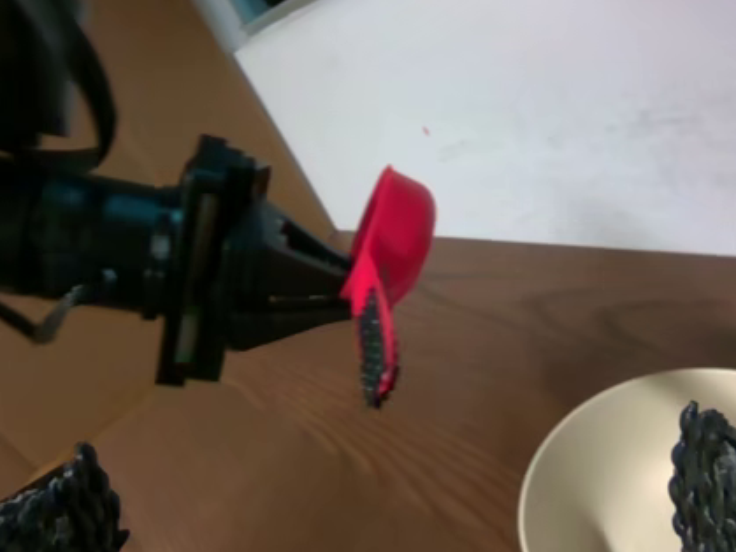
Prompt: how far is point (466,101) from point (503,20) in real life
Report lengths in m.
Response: 0.108 metres.

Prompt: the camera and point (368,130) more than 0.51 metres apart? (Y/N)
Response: Y.

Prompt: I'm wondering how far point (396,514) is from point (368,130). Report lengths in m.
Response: 0.523 metres.

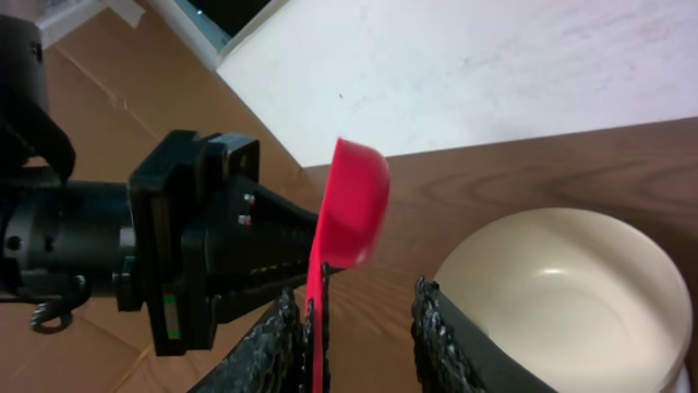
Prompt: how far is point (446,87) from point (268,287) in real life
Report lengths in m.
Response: 0.468 metres.

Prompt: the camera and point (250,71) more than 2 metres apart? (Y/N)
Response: N.

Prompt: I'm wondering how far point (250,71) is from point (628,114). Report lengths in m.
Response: 0.720 metres.

